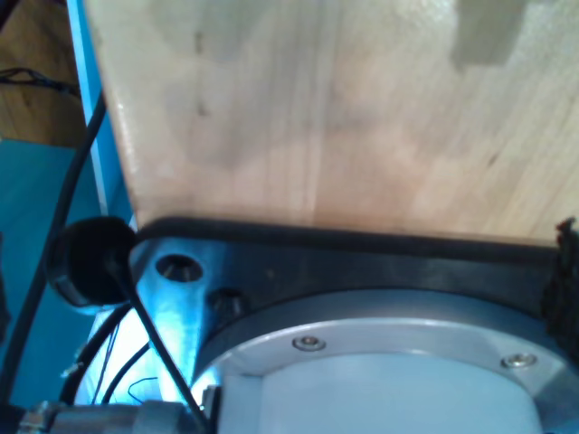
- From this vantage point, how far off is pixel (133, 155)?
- Pixel (133, 155) sits 12.0 centimeters from the camera.
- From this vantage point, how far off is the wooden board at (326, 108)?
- The wooden board at (326, 108) sits 10.8 centimeters from the camera.
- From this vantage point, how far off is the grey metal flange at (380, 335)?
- The grey metal flange at (380, 335) sits 13.7 centimeters from the camera.
